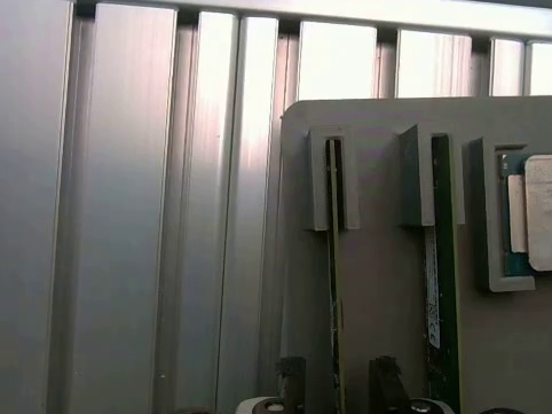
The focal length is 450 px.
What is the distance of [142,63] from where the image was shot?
182 mm

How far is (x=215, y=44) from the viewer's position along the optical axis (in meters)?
0.183

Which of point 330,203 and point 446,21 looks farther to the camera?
point 446,21

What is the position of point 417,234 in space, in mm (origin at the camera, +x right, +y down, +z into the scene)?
(55, 11, 171)

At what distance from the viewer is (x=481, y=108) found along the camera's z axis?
17.3cm

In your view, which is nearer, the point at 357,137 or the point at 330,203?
the point at 330,203

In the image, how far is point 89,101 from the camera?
182 millimetres

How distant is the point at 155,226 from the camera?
0.179 metres

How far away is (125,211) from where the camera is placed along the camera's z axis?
179 millimetres

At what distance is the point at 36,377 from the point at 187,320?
0.198 feet

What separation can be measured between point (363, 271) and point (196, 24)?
0.120 metres

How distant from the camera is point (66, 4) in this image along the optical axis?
18.2cm

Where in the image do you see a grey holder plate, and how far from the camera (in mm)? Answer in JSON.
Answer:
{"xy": [380, 274], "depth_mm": 170}

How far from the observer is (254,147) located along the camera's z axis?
0.592 ft

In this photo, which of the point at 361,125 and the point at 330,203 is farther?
the point at 361,125

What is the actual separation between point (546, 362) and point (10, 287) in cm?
21.0

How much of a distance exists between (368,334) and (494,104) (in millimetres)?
103

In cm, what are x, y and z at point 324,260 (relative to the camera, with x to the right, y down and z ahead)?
(1.9, 2.1, 17.2)
